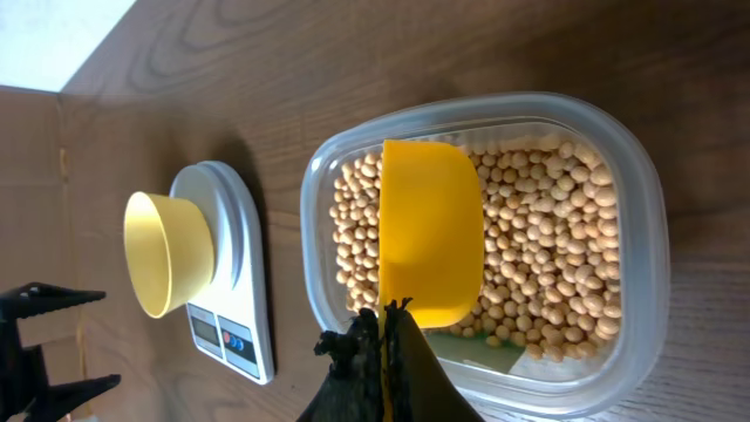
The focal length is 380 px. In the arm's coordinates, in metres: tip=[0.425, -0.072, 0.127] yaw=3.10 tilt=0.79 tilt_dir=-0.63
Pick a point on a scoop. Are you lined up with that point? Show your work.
Scoop: pixel (430, 198)
Where the gripper would land if lowered vertically: (428, 323)
Gap right in the picture: about -0.002 m
Gap up in the picture: about 0.037 m
Picture right, in the arm's axes = (cos(yaw), sin(yaw)) = (cos(3.10), sin(3.10)) = (-0.999, 0.042)
Picture up, in the arm's axes = (-sin(yaw), cos(yaw)) = (-0.042, -0.999)
Move = gap right * picture right + gap up * picture up = -0.002 * (-0.999, 0.042) + 0.037 * (-0.042, -0.999) = (0.000, -0.037) m
New position = tip + move = (0.425, -0.072) + (0.000, -0.037) = (0.425, -0.109) m
Distance to move = sqrt(0.000^2 + (-0.037)^2) = 0.037 m
Lined up (within 0.02 m)? 0.037 >= 0.02, so no
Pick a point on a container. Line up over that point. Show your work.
Container: pixel (571, 388)
Where the gripper would land if lowered vertically: (428, 323)
Gap right in the picture: about 0.029 m
Gap up in the picture: about -0.028 m
Picture right, in the arm's axes = (cos(yaw), sin(yaw)) = (cos(3.10), sin(3.10)) = (-0.999, 0.042)
Picture up, in the arm's axes = (-sin(yaw), cos(yaw)) = (-0.042, -0.999)
Move = gap right * picture right + gap up * picture up = 0.029 * (-0.999, 0.042) + (-0.028) * (-0.042, -0.999) = (-0.028, 0.029) m
New position = tip + move = (0.425, -0.072) + (-0.028, 0.029) = (0.397, -0.043) m
Distance to move = sqrt((-0.028)^2 + 0.029^2) = 0.040 m
Lined up already (within 0.02 m)? 0.040 >= 0.02, so no
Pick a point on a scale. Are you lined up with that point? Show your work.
Scale: pixel (227, 312)
Where the gripper would land if lowered vertically: (428, 323)
Gap right in the picture: about -0.300 m
Gap up in the picture: about -0.079 m (measured parallel to the ground, though from here the point appears above the landing spot)
Picture right, in the arm's axes = (cos(yaw), sin(yaw)) = (cos(3.10), sin(3.10)) = (-0.999, 0.042)
Picture up, in the arm's axes = (-sin(yaw), cos(yaw)) = (-0.042, -0.999)
Move = gap right * picture right + gap up * picture up = -0.300 * (-0.999, 0.042) + (-0.079) * (-0.042, -0.999) = (0.303, 0.066) m
New position = tip + move = (0.425, -0.072) + (0.303, 0.066) = (0.728, -0.006) m
Distance to move = sqrt(0.303^2 + 0.066^2) = 0.310 m
Lined up (within 0.02 m)? 0.310 >= 0.02, so no
